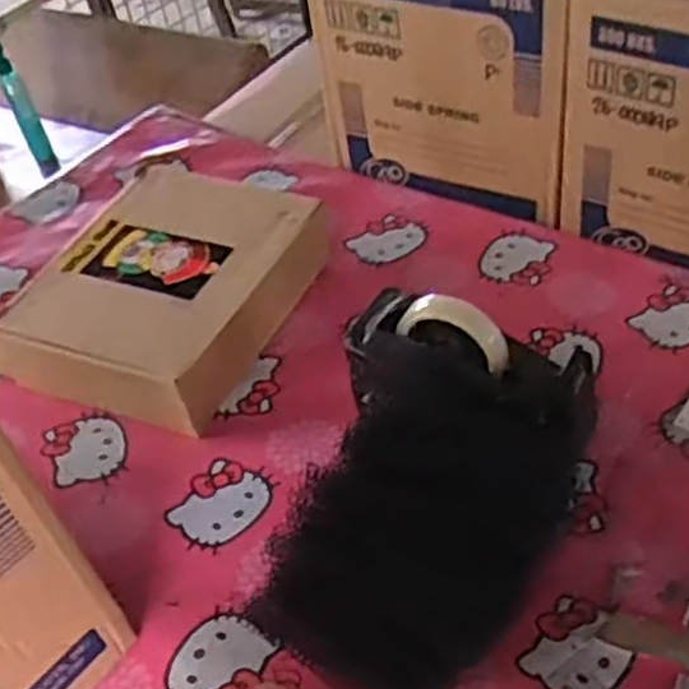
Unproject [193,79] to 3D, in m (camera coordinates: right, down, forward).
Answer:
(-0.297, -0.525, 1.952)

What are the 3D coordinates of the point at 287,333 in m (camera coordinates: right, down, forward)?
(-0.053, -0.009, 0.890)

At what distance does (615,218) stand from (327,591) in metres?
0.481

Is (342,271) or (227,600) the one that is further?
(342,271)

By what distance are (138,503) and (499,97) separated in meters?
0.511

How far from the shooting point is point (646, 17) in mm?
752

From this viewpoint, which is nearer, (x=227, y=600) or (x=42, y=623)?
(x=42, y=623)

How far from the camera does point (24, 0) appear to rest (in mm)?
1769

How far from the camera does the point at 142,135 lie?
1186 millimetres

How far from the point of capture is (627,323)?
0.845 metres

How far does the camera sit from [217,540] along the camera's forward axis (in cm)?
72.9

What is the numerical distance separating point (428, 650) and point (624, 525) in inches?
7.37

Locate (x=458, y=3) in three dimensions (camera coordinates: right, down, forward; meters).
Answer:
(0.107, -0.307, 0.862)

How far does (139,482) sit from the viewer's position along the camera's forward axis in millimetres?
783

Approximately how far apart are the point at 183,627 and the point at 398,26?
23.38 inches

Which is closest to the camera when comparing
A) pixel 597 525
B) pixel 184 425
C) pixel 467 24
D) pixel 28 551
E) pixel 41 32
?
pixel 28 551

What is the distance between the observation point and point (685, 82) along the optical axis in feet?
2.503

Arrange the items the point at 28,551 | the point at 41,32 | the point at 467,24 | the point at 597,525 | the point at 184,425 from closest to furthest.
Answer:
the point at 28,551 < the point at 597,525 < the point at 184,425 < the point at 467,24 < the point at 41,32

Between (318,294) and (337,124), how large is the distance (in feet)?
0.733

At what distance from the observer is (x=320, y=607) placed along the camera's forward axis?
65.3cm

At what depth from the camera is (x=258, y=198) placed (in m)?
0.928

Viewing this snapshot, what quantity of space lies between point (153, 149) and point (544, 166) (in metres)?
0.486

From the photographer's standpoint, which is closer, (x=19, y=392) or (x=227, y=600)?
(x=227, y=600)
